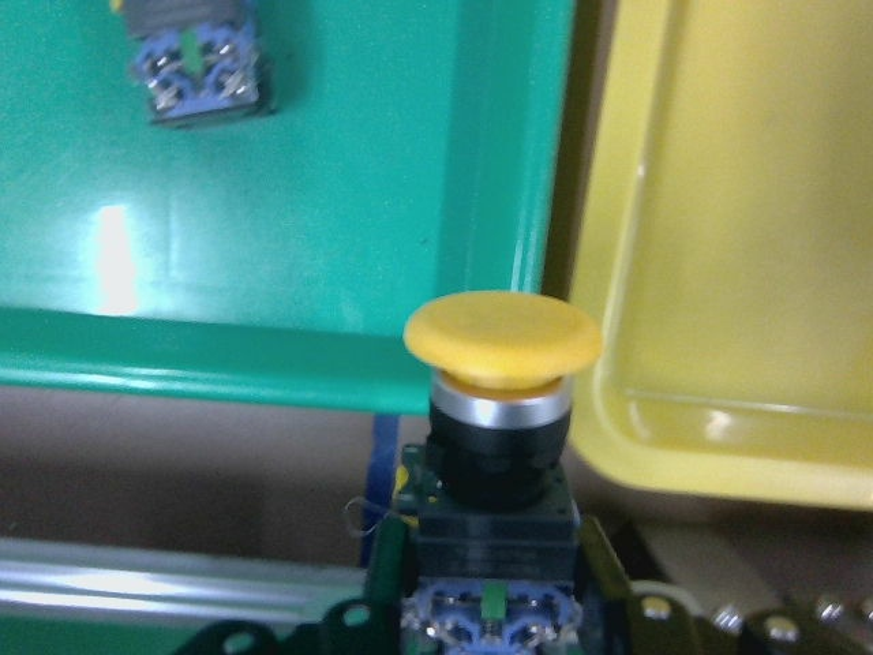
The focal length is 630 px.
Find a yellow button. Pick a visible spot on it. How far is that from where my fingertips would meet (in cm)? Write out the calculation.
Where the fingertips would meet: at (485, 556), depth ~ 16.0 cm
Yellow button: at (495, 340), depth ~ 12.4 cm
Forward = object depth - fingertip depth = 12.4 - 16.0 = -3.6 cm
Right of the fingertips ~ -0.1 cm
Down from the fingertips ~ -5.5 cm
Total distance = sqrt(forward**2 + right**2 + down**2) = sqrt((-3.6)**2 + (-0.1)**2 + (-5.5)**2) = 6.6 cm
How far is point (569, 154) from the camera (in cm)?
21.6
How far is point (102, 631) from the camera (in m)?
0.17
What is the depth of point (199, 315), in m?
0.23
